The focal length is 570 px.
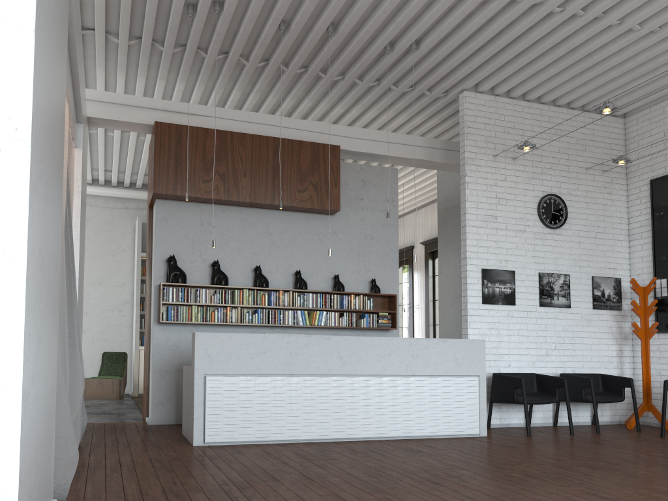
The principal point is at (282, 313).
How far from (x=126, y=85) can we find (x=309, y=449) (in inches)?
224

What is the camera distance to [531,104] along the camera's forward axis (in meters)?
8.09

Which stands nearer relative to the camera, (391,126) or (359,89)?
(359,89)

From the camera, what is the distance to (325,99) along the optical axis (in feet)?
27.1

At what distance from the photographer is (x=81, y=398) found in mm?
5130

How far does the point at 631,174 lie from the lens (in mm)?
8456

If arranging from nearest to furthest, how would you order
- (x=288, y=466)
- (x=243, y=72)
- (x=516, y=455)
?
(x=288, y=466) < (x=516, y=455) < (x=243, y=72)

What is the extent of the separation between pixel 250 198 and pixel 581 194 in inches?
189

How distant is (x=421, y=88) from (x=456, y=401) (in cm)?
423

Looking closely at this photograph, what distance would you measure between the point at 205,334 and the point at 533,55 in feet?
17.0

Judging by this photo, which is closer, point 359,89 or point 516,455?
point 516,455

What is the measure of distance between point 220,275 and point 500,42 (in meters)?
4.37

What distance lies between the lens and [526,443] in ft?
20.5

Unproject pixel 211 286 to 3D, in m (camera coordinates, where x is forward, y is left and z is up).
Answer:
(7.42, 0.91, 0.35)

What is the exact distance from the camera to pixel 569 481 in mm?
4379

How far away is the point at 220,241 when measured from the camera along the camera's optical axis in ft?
25.3

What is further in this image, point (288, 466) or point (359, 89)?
point (359, 89)

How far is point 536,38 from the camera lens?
6500 millimetres

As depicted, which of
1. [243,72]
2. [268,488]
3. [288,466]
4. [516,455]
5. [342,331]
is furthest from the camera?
[342,331]

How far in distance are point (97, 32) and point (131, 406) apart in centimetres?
581

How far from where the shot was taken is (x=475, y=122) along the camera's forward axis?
778 cm

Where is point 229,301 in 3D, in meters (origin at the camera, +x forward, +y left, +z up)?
(7.57, 0.69, 0.16)

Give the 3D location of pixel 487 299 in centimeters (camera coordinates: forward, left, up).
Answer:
(765, -276, 19)
